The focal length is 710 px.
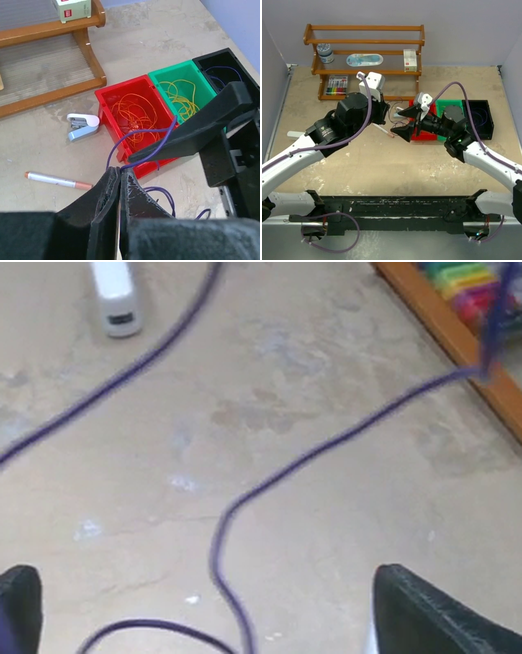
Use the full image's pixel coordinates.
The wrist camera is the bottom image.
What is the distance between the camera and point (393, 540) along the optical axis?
17.38 inches

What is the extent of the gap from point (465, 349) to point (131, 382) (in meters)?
0.24

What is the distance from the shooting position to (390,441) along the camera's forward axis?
1.617ft

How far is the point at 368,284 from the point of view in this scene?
60.5 cm

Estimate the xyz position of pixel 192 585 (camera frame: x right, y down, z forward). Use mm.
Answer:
(-42, 76, 419)

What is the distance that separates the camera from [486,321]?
0.52 metres

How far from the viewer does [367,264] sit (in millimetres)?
623

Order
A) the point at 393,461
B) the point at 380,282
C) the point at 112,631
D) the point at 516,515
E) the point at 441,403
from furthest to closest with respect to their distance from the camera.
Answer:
the point at 380,282 → the point at 441,403 → the point at 393,461 → the point at 516,515 → the point at 112,631

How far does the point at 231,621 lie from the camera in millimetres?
404

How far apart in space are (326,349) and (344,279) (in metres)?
0.09

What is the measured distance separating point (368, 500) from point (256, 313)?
0.20 metres

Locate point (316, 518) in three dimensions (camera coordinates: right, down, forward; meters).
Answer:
(0.034, 0.039, 0.451)

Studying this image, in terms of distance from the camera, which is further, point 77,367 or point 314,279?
point 314,279

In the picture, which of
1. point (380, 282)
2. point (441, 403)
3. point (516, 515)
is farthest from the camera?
point (380, 282)

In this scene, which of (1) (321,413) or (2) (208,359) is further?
(2) (208,359)

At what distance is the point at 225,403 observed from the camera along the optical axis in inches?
20.34

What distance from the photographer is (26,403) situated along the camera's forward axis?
1.696 feet

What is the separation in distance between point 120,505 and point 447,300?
288 millimetres

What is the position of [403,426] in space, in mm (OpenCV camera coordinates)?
(97, -21, 502)

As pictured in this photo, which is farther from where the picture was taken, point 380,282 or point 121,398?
point 380,282

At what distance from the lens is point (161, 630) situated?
40.0 cm

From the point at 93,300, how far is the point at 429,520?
331 mm

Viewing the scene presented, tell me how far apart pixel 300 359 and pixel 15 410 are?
0.705 feet
